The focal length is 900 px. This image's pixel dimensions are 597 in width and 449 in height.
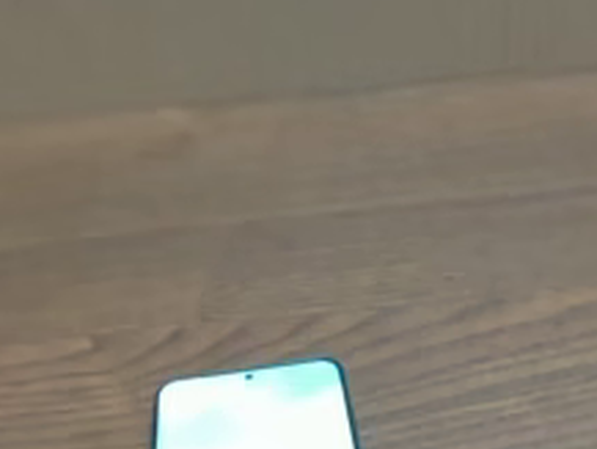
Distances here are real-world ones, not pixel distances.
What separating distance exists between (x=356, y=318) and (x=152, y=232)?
0.447ft

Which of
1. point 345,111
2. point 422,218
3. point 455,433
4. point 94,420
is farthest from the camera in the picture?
point 345,111

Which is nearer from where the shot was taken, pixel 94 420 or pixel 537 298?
pixel 94 420

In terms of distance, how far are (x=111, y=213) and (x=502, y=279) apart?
0.725 ft

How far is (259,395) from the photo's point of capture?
0.353m

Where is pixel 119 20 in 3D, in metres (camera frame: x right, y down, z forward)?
(-0.119, -0.137, 0.602)

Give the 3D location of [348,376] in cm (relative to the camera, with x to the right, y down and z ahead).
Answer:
(2.1, 6.2, 37.1)

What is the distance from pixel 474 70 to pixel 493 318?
0.277 m

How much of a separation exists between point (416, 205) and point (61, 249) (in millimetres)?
191

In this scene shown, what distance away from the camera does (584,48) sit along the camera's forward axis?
0.620 m

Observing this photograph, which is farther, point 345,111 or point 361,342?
point 345,111

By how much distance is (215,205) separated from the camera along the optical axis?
0.505m

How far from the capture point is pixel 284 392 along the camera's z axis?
353 millimetres

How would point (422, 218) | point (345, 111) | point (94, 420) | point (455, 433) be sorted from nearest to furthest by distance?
1. point (455, 433)
2. point (94, 420)
3. point (422, 218)
4. point (345, 111)

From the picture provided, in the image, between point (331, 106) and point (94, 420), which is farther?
point (331, 106)

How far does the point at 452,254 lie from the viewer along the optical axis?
0.440m

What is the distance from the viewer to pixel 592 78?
612mm

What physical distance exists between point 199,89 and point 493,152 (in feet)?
0.709

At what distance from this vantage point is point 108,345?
40.5 cm

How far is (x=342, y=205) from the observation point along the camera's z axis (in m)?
0.493

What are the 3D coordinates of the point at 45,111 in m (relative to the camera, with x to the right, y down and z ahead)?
(-0.177, -0.079, 0.633)

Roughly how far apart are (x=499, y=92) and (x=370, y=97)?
88mm

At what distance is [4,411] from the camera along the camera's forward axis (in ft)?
1.224
